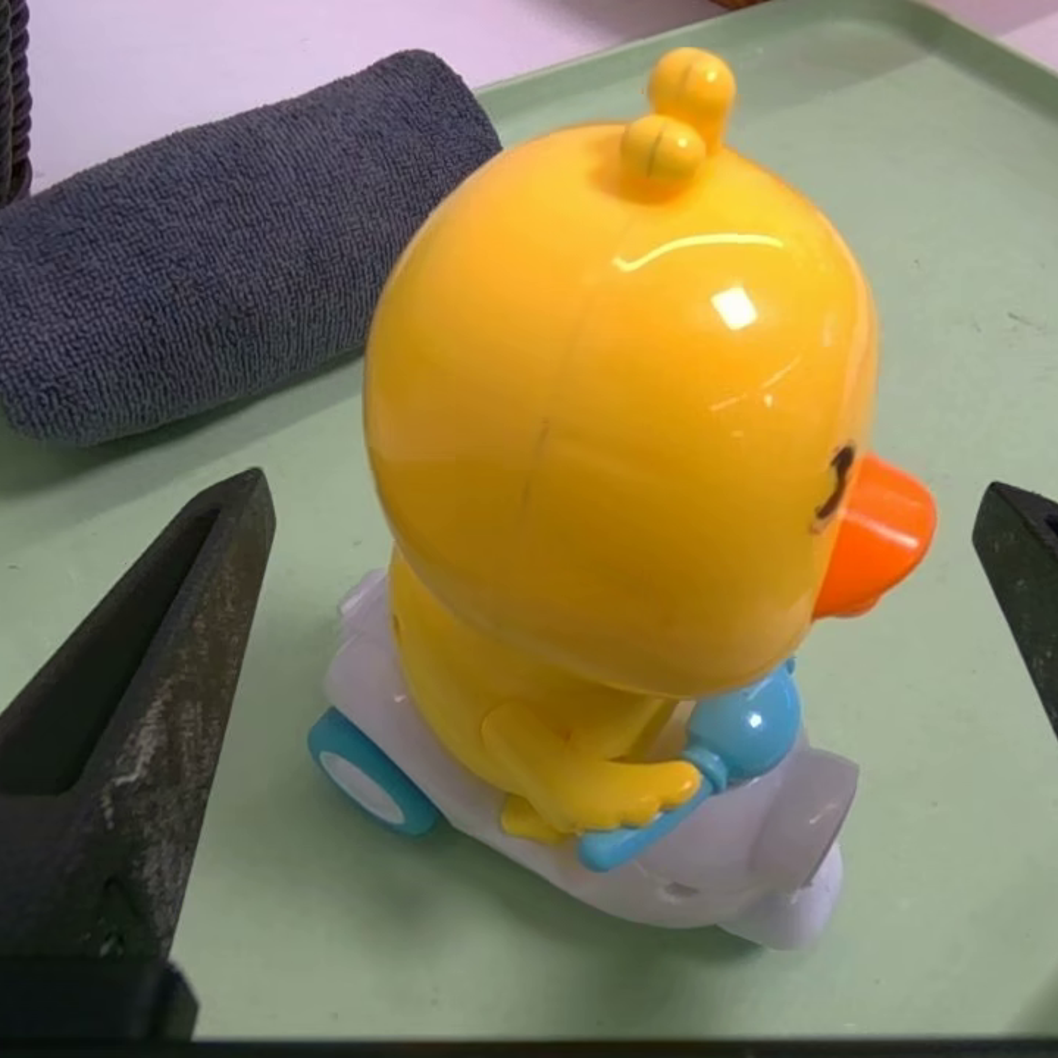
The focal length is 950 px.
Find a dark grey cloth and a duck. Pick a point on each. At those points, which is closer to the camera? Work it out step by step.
Dark grey cloth: pixel (160, 288), depth ≈ 18.0 cm
Duck: pixel (644, 501), depth ≈ 8.0 cm
Depths: 8.0 < 18.0
Answer: duck
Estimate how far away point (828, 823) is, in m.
0.13
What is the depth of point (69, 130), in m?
0.28
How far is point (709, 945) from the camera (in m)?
0.15
